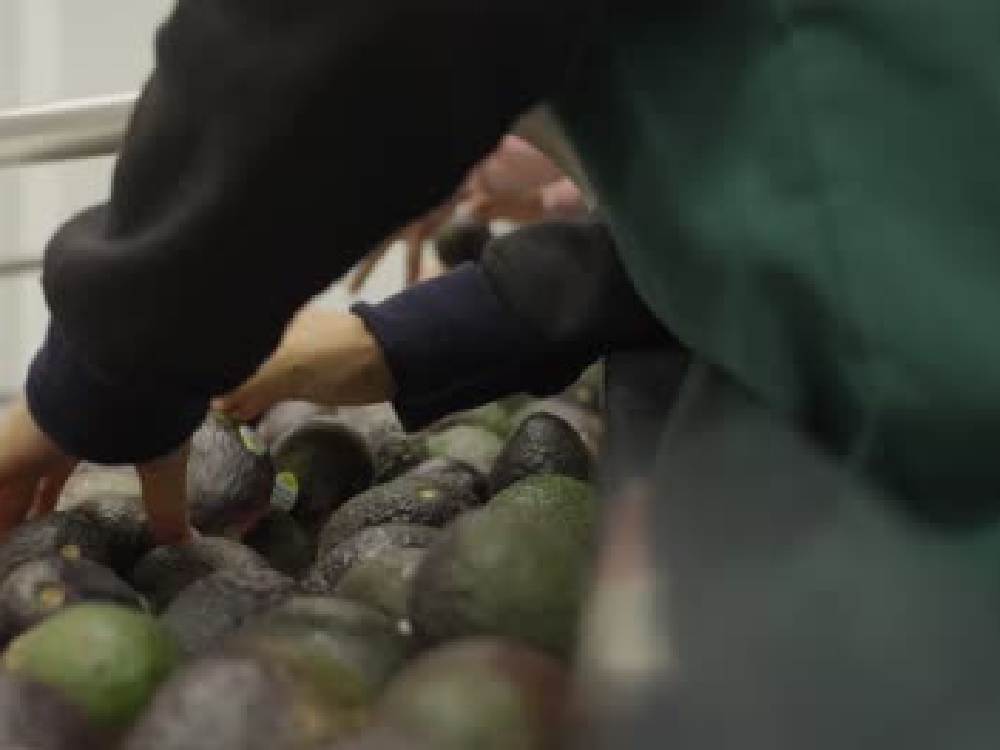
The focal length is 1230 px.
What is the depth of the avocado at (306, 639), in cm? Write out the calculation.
Endpoints: (226, 642), (408, 654)
Physical size ≈ 8.3 cm
Apparent size = √((408 − 226)² + (654 − 642)²) = 182 px
Distance from the camera = focal length × physical size / apparent size = 1230 × 8.3 / 182 = 56.1 cm
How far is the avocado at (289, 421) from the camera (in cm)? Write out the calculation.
Endpoints: (265, 444), (331, 408)
Physical size ≈ 7.2 cm
Apparent size = √((331 − 265)² + (444 − 408)²) = 75 px
Distance from the camera = focal length × physical size / apparent size = 1230 × 7.2 / 75 = 118.1 cm
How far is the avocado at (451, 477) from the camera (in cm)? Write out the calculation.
Endpoints: (412, 466), (486, 497)
Physical size ≈ 6.2 cm
Apparent size = √((486 − 412)² + (497 − 466)²) = 80 px
Distance from the camera = focal length × physical size / apparent size = 1230 × 6.2 / 80 = 95.3 cm
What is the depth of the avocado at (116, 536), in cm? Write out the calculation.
Endpoints: (77, 502), (128, 573)
Physical size ≈ 5.9 cm
Apparent size = √((128 − 77)² + (573 − 502)²) = 87 px
Distance from the camera = focal length × physical size / apparent size = 1230 × 5.9 / 87 = 83.4 cm
